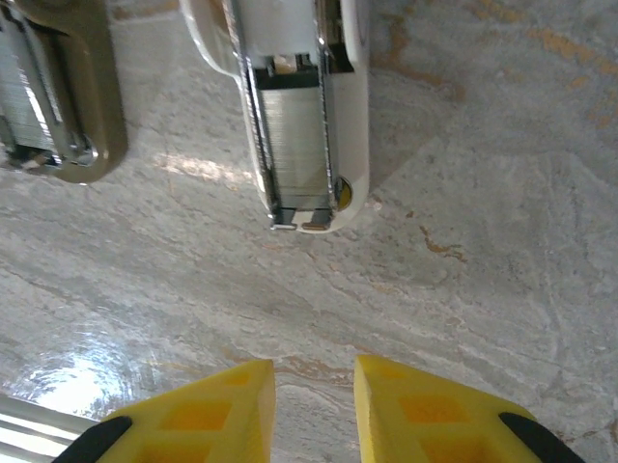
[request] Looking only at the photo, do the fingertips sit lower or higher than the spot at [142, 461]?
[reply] higher
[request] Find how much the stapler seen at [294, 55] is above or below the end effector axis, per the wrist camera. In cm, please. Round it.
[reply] up by 7
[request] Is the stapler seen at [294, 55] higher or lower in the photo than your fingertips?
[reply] higher
